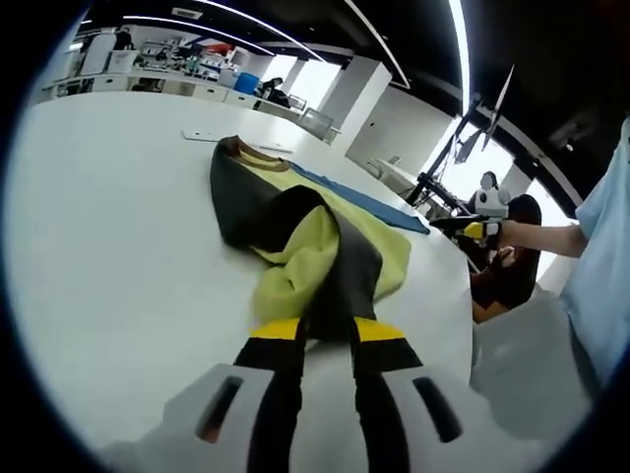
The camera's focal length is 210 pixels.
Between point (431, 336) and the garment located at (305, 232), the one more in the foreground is the garment located at (305, 232).
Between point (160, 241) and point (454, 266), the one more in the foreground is point (160, 241).
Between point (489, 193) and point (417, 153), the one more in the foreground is point (489, 193).
